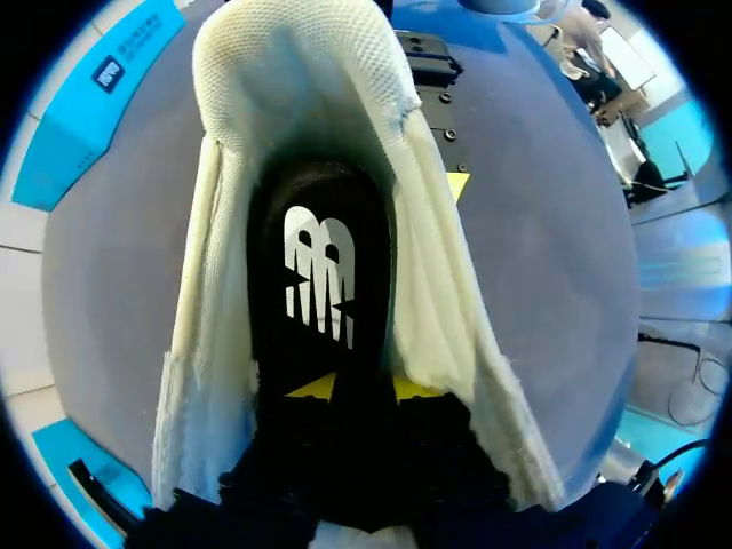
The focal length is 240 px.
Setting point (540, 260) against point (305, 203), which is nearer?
point (305, 203)

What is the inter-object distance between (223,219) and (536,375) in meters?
0.206

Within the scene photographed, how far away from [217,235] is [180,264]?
107mm

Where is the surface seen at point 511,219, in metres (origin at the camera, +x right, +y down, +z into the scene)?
(0.101, -0.042, 0.140)

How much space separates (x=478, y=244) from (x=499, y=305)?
0.137 feet

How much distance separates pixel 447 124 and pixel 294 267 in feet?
0.483

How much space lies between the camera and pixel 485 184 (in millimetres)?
141

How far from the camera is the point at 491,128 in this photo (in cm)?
14.4

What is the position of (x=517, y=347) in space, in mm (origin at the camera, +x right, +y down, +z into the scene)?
(104, 45, 136)

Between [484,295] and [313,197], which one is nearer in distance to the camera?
[313,197]

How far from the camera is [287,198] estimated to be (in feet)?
0.341

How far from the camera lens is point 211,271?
0.205ft

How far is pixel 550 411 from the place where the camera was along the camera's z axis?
134mm

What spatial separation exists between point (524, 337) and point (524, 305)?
0.88 inches

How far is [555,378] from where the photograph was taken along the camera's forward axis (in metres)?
0.136

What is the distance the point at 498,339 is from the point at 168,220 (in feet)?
0.807

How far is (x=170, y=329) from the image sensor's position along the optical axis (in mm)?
130

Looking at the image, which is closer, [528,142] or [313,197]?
[313,197]

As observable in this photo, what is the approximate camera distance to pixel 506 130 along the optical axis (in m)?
0.145

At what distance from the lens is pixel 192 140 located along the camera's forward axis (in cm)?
13.6

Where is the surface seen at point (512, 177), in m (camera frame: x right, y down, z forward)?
(0.110, -0.075, 0.142)
